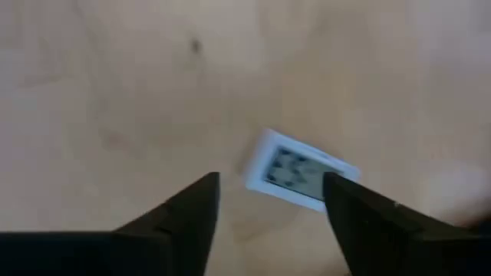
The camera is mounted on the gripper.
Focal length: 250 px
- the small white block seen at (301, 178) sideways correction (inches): 0.9 right
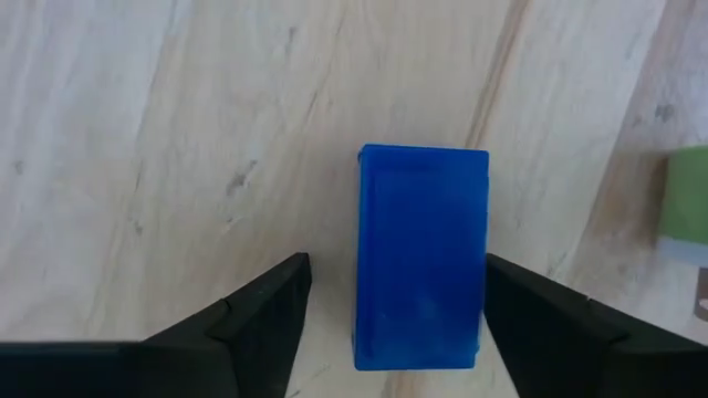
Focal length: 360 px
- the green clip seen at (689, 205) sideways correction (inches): 3.5 right
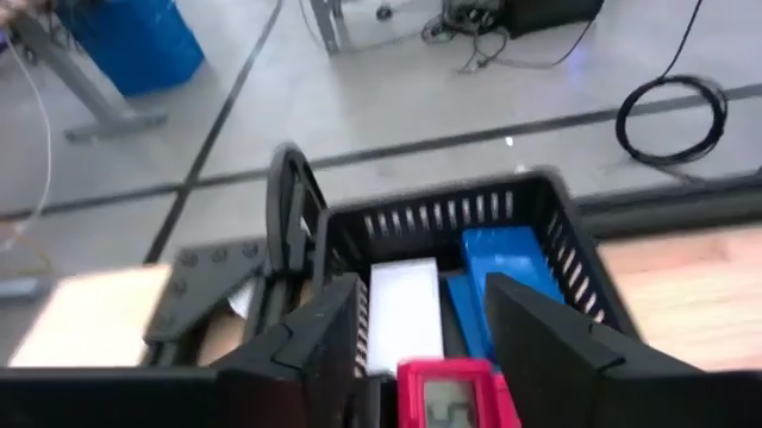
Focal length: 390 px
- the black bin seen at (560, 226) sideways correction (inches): 2.5 right
